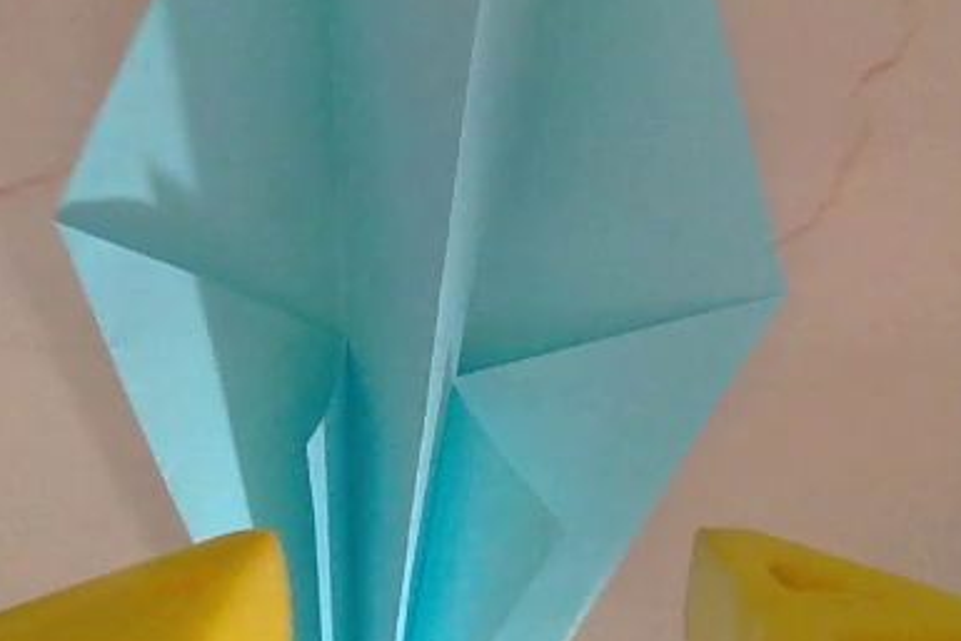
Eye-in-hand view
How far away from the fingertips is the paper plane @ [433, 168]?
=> 7.9 centimeters.
